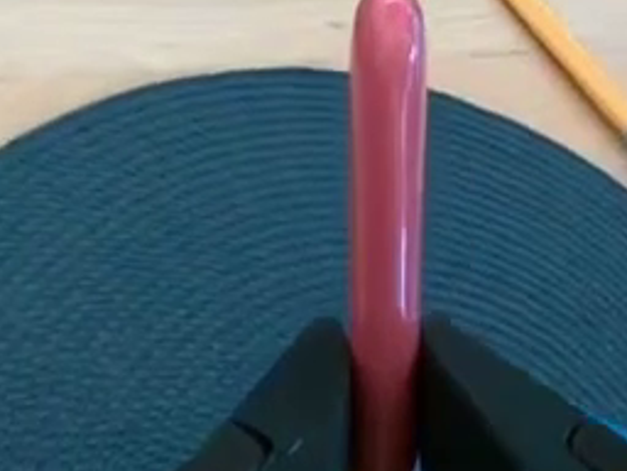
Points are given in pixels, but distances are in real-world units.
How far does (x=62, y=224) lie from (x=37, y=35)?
76 millimetres

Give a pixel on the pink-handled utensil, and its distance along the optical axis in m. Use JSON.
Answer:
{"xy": [390, 175], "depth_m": 0.092}

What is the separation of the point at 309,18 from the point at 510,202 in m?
0.110

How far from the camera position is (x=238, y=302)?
0.827 ft

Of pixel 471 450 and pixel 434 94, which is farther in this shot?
pixel 434 94

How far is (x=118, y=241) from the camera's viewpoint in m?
0.246

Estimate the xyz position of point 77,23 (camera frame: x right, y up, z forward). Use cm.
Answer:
(-8.5, 7.6, 28.1)

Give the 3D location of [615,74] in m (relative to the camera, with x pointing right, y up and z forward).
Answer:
(0.145, 0.077, 0.378)

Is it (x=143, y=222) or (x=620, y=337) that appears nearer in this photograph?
(x=143, y=222)

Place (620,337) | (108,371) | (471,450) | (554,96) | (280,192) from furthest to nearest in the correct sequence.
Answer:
(554,96)
(620,337)
(280,192)
(108,371)
(471,450)

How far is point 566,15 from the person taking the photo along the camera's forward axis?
1.268 ft

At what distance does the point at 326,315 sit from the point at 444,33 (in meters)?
0.153

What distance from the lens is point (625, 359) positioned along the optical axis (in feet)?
0.971

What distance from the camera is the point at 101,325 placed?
233 mm

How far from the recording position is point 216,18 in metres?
0.306

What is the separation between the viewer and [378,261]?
9.3 cm

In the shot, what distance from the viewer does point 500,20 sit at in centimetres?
36.6

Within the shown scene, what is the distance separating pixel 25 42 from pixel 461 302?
177 mm
